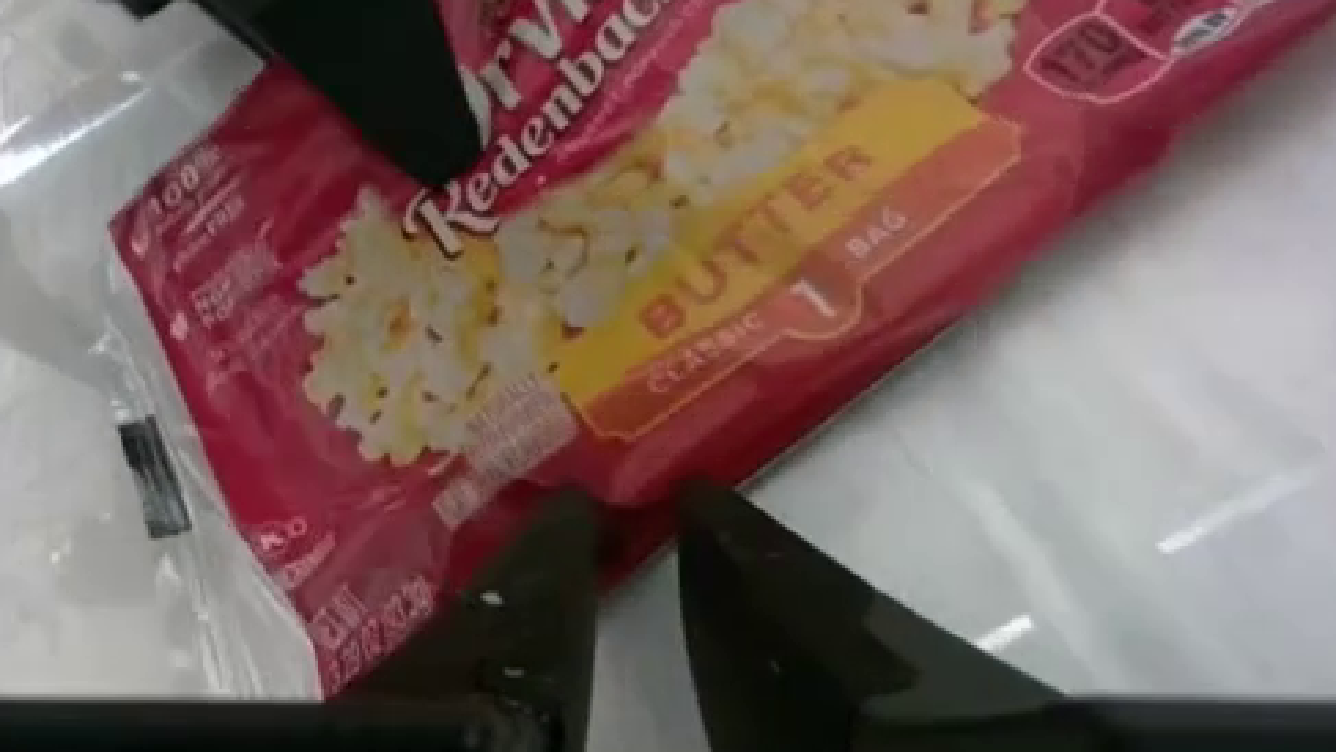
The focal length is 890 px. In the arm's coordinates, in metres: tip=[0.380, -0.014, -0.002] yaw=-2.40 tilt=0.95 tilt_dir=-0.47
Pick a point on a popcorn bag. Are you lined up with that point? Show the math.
Popcorn bag: pixel (821, 69)
Where the gripper would land if lowered straight down: (628, 515)
Offset right in the picture ≈ 0.032 m
Offset up in the picture ≈ 0.050 m
Picture right, in the arm's axes = (cos(yaw), sin(yaw)) = (cos(-2.40), sin(-2.40)) = (-0.737, -0.675)
Picture up, in the arm's axes = (-sin(yaw), cos(yaw)) = (0.675, -0.737)
Move = offset right · picture right + offset up · picture up = 0.032 · (-0.737, -0.675) + 0.050 · (0.675, -0.737) = (0.010, -0.058) m
Target = tip + move = (0.380, -0.014) + (0.010, -0.058) = (0.390, -0.072) m
Length of the move = √(0.010² + (-0.058)²) = 0.059 m
Lined up (within 0.02 m)? 0.059 ≥ 0.02, so no
